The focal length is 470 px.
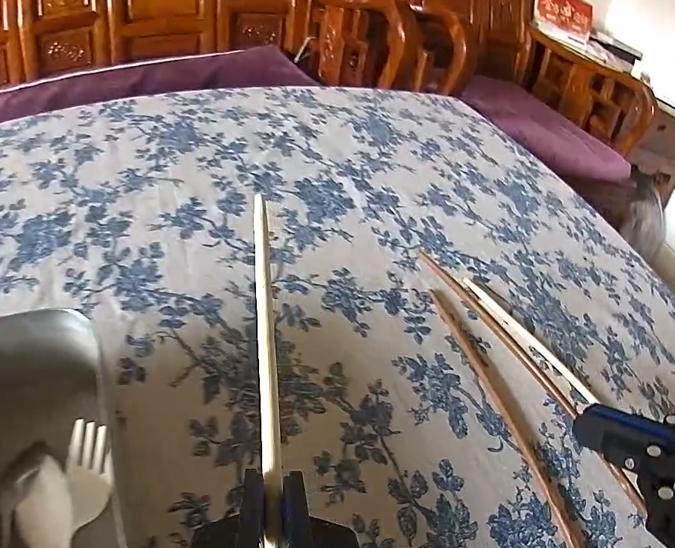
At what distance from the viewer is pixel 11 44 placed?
0.852m

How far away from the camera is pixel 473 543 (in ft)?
0.645

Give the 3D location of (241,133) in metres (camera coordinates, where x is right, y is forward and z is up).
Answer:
(-0.096, 0.475, 0.150)

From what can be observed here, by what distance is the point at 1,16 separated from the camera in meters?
0.805

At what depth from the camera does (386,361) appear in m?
0.275

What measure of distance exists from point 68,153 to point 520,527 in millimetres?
486

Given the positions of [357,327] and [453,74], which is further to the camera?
[453,74]

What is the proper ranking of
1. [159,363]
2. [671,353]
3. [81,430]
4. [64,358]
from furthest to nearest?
1. [671,353]
2. [159,363]
3. [64,358]
4. [81,430]

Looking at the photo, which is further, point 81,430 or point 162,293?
point 162,293

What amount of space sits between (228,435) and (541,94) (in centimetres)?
153.5

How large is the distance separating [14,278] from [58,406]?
122 mm

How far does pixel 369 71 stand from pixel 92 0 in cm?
69.2

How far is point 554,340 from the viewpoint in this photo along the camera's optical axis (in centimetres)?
32.2

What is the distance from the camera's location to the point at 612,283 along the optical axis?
0.407m

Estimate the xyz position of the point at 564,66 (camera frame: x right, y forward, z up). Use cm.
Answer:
(72.2, 127.2, 68.1)

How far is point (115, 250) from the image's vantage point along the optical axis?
0.306m

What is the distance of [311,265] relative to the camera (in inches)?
12.90

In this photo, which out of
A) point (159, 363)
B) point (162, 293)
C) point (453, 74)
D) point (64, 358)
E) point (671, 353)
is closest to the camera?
point (64, 358)

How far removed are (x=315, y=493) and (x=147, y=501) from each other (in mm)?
79

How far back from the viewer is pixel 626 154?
3.699 feet

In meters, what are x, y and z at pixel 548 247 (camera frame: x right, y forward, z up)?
(0.201, 0.422, 0.033)

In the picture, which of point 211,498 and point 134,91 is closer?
point 211,498

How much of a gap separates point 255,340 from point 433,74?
32.23 inches
